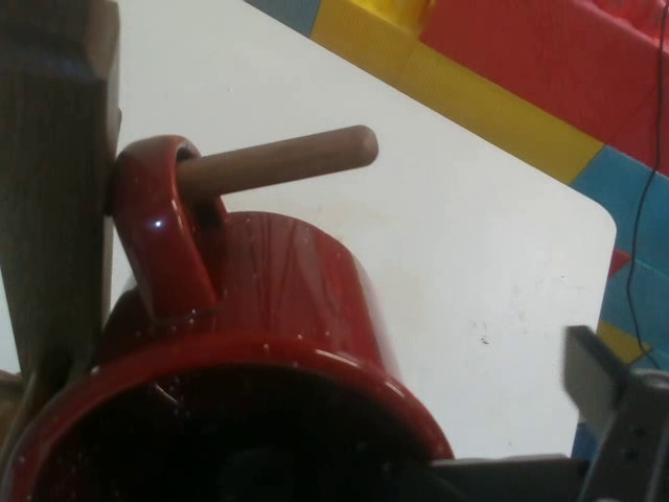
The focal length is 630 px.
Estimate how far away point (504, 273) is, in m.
0.548
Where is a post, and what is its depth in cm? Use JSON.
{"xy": [52, 178], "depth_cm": 12.3}
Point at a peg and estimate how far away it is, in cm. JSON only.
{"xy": [283, 161], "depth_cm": 13.5}
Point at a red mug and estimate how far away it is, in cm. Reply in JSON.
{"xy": [283, 303], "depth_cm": 13.9}
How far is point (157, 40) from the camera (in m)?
0.580
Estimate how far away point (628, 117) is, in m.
0.836
